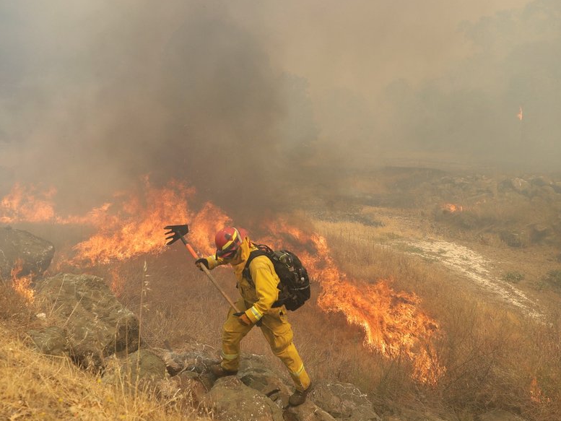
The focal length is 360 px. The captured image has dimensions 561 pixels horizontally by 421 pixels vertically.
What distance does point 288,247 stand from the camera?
1185cm

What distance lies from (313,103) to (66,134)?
33.8 m

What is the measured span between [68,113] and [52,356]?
58.3ft

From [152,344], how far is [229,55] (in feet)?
50.3

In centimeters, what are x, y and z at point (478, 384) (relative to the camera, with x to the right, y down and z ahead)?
(339, 300, 628)

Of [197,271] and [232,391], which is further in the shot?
[197,271]

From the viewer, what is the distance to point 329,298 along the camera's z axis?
9.93 meters

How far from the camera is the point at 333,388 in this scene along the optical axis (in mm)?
5352

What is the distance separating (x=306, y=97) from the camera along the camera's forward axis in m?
39.1

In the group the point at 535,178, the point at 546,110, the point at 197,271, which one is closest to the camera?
the point at 197,271

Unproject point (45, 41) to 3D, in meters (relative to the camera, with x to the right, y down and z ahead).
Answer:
(-17.34, -12.43, 25.46)

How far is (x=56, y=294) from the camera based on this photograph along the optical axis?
5212 millimetres

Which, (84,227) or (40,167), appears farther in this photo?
(40,167)

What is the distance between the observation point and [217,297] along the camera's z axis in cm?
957

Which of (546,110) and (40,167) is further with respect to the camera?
(546,110)

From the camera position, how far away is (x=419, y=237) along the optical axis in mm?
18088

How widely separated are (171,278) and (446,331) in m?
7.29

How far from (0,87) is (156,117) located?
77752 mm

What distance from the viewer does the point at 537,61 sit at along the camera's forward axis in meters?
38.7

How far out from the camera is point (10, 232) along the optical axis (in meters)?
9.60

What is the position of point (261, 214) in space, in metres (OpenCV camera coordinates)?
(-0.75, 0.14, 13.20)

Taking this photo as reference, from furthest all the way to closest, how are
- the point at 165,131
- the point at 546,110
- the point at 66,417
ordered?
the point at 546,110 → the point at 165,131 → the point at 66,417

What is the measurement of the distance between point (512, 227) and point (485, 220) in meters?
1.26
